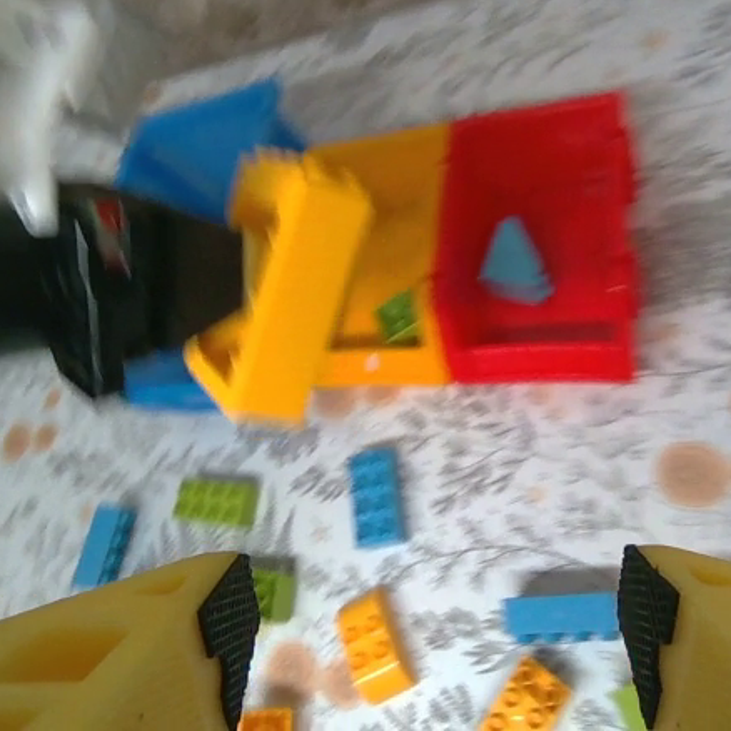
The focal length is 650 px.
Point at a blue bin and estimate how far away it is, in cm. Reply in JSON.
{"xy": [181, 156], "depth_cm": 57.4}
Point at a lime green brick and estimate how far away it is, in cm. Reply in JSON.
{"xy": [277, 588], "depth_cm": 44.1}
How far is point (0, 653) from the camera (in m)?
0.06
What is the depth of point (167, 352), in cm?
23.7
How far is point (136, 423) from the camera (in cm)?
57.8
